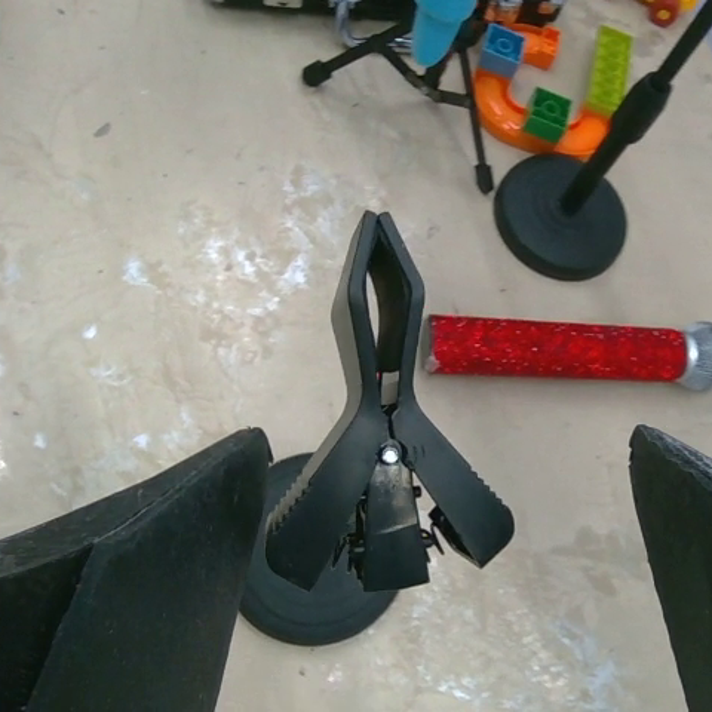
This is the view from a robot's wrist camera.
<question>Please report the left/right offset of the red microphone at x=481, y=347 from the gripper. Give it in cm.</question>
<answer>right by 2.1</answer>
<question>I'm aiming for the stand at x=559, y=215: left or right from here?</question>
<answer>right</answer>
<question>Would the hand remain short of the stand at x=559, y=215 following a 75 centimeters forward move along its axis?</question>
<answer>no</answer>
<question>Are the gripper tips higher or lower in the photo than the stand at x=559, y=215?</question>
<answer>lower</answer>
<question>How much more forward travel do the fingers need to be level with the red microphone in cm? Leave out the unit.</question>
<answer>21.3</answer>
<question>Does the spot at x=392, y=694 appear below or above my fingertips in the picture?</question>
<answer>below</answer>
